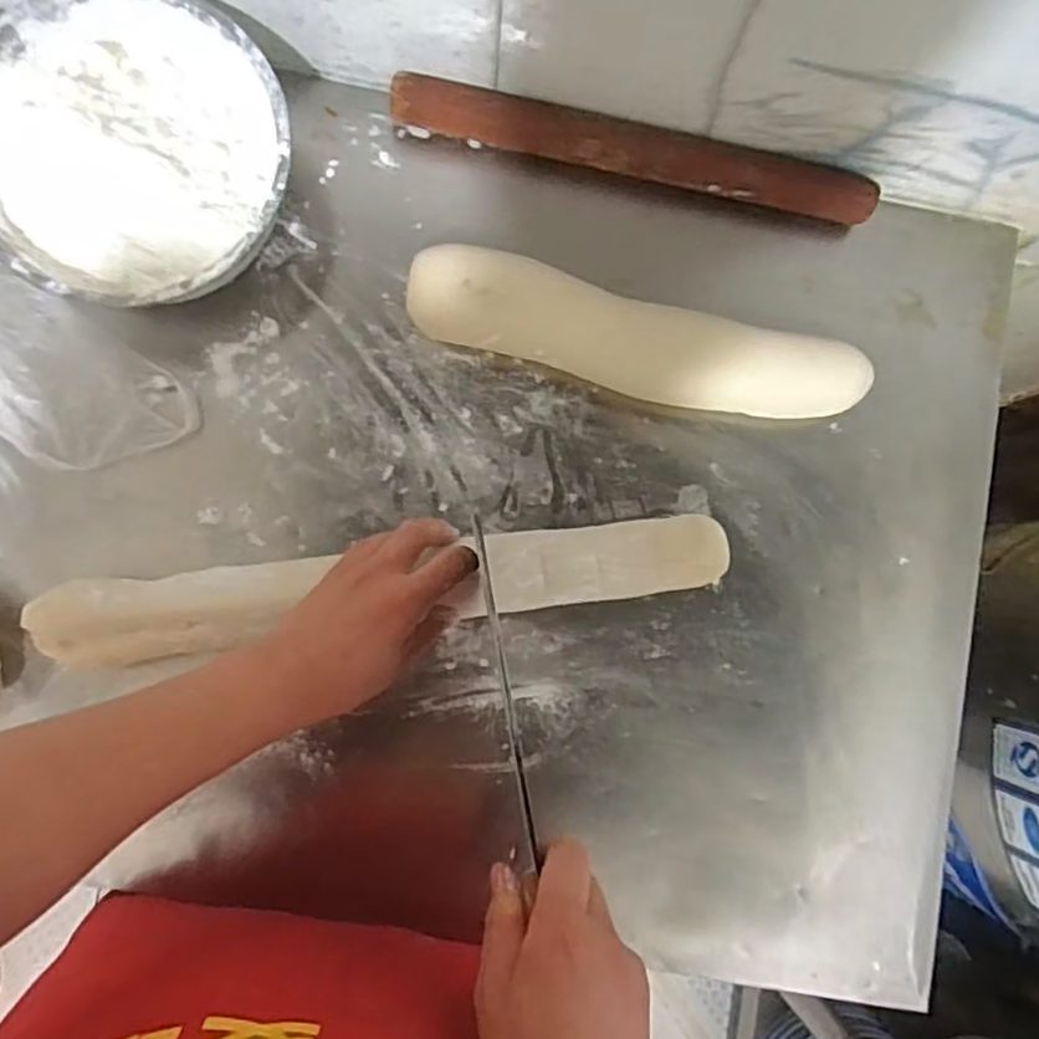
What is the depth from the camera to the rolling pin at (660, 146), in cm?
53.6
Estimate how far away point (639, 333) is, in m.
0.49
